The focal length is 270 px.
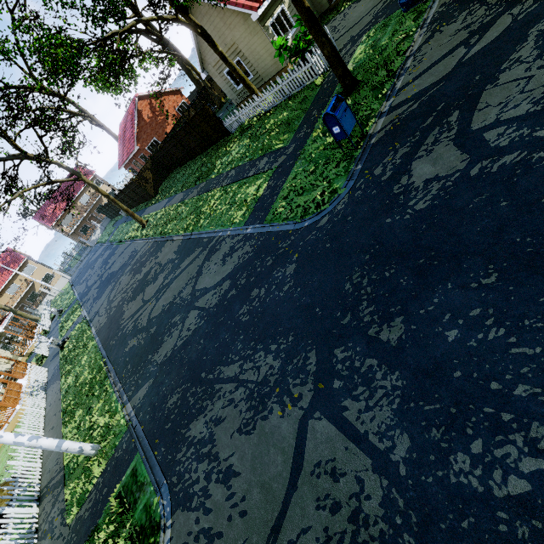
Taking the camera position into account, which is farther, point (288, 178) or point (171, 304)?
point (171, 304)

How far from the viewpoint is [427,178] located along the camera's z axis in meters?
5.35

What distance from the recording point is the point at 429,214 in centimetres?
488

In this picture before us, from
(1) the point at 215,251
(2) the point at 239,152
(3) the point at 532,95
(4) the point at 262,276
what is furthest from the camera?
(2) the point at 239,152

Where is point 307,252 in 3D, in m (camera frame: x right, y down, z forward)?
(0.86, -0.47, 6.65)

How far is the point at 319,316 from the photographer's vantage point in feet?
17.6

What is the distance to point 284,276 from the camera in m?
6.76

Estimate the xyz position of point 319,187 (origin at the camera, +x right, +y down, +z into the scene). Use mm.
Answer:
(1335, -2394, 7699)

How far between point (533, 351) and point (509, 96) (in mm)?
4865

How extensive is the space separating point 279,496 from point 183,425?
3.20 meters

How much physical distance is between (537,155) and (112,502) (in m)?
11.1

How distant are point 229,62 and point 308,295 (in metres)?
15.5

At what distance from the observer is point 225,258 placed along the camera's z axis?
9.52 m

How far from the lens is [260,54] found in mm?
16688

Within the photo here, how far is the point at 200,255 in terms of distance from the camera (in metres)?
11.3

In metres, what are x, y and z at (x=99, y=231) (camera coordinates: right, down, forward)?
(-29.71, -6.93, 46.72)

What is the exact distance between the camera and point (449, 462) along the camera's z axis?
9.91ft

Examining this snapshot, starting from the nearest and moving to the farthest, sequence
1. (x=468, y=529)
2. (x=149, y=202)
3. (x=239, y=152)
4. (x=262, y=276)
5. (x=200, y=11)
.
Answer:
(x=468, y=529) → (x=262, y=276) → (x=239, y=152) → (x=200, y=11) → (x=149, y=202)

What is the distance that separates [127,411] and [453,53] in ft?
44.6

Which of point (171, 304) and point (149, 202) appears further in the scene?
point (149, 202)

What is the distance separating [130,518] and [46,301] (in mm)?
46963

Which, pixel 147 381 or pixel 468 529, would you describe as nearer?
pixel 468 529

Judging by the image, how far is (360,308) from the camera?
4.82 metres
